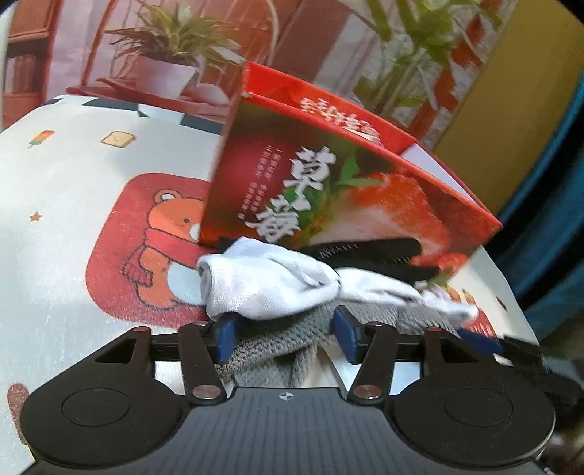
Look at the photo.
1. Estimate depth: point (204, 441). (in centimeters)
4.4 centimeters.
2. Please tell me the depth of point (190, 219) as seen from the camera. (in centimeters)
23.9 centimeters.
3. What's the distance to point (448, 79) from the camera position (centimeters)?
52.4 centimeters.
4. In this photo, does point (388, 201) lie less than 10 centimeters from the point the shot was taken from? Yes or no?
No.
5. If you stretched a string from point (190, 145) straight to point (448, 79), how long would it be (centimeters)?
65.9 centimeters.
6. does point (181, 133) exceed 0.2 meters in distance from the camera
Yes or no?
Yes.
